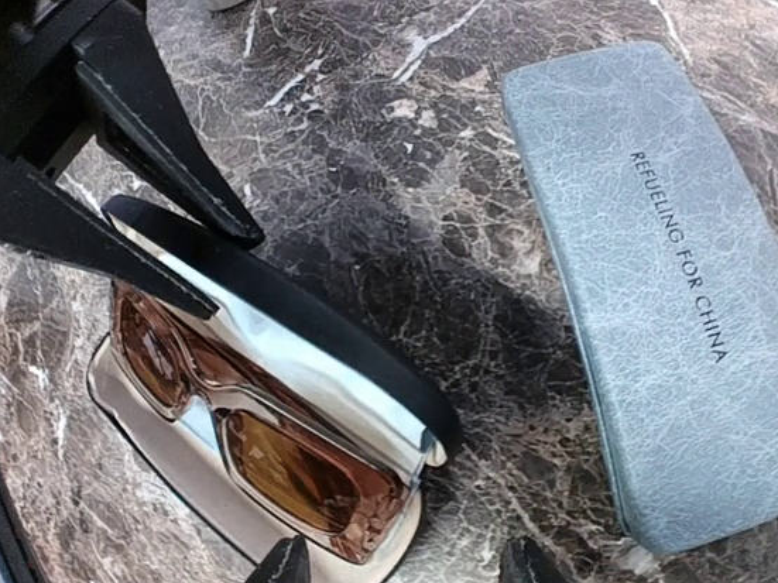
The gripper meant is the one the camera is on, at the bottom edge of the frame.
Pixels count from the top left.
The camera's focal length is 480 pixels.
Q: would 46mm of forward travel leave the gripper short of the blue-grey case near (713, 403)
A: no
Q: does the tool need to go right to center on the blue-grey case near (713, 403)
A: yes
